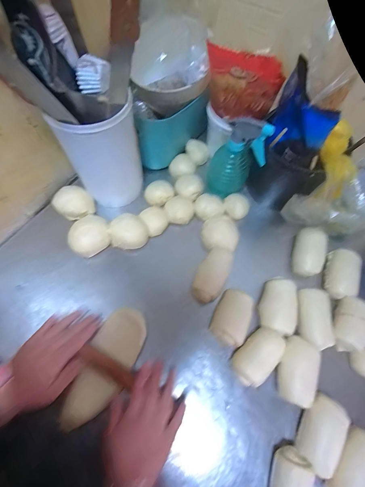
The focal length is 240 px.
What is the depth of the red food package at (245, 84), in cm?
40.1
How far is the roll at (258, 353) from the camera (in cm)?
38.9
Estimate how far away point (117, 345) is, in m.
0.38
